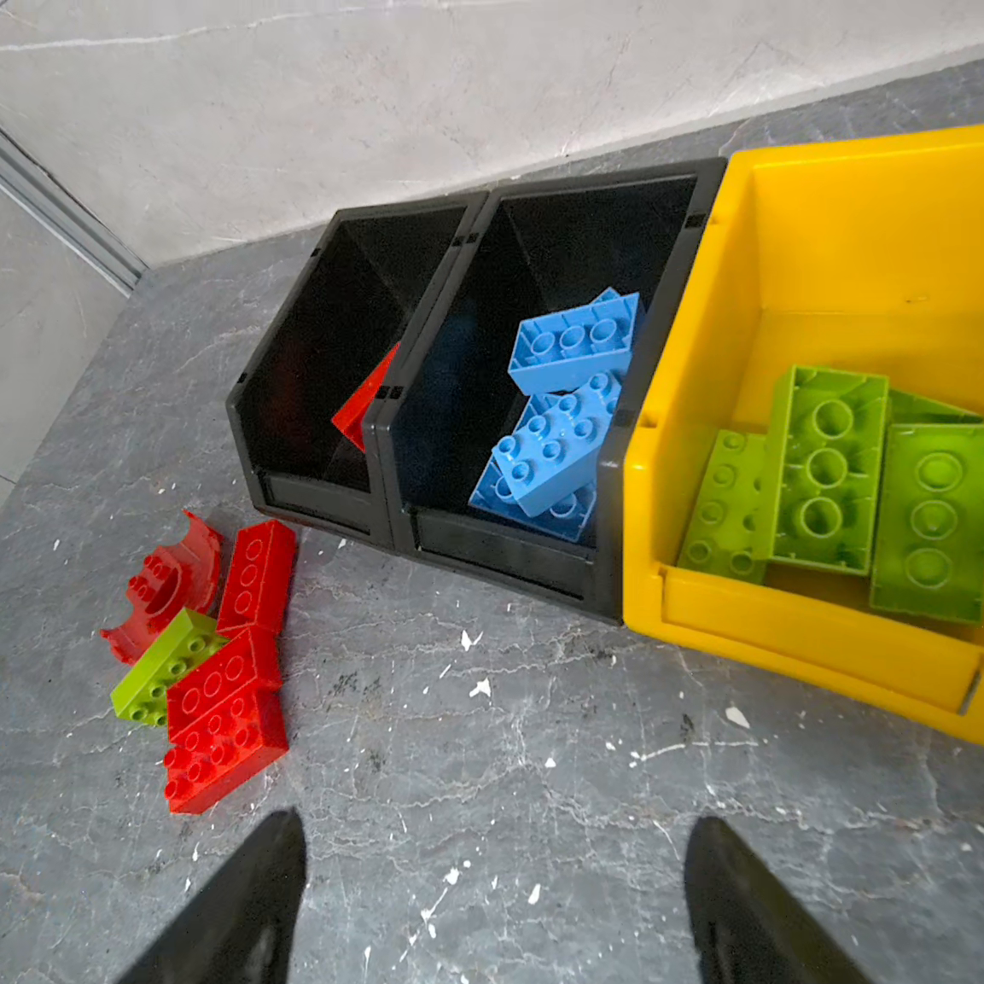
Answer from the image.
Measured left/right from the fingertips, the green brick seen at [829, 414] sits 119 millimeters right.
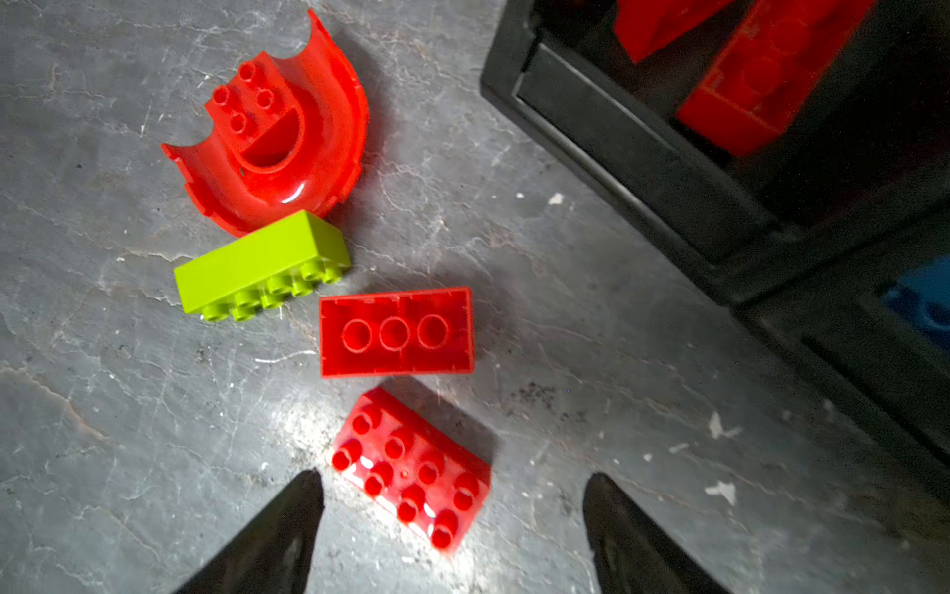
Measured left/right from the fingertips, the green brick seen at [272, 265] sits 72 millimeters left.
